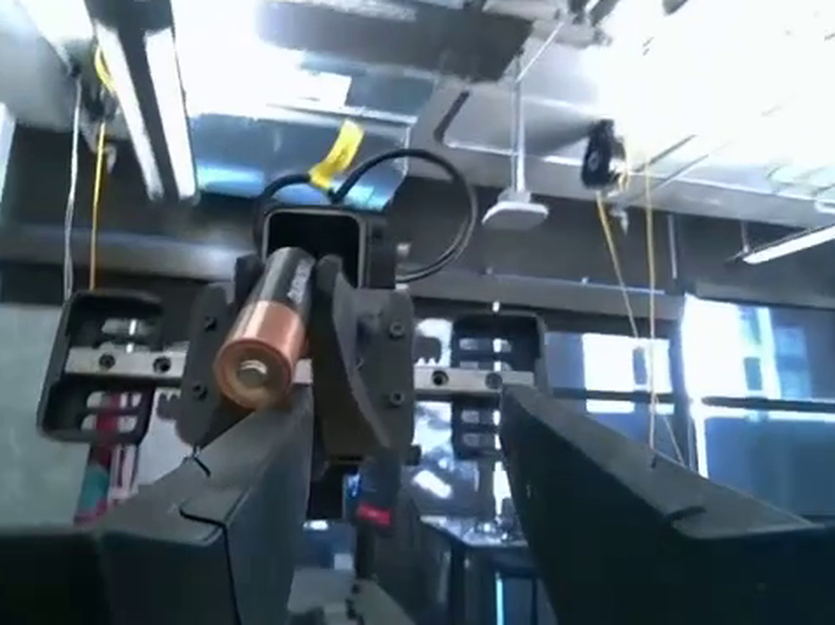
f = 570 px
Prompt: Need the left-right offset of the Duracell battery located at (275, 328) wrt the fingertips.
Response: Estimate: 2.6 cm left.

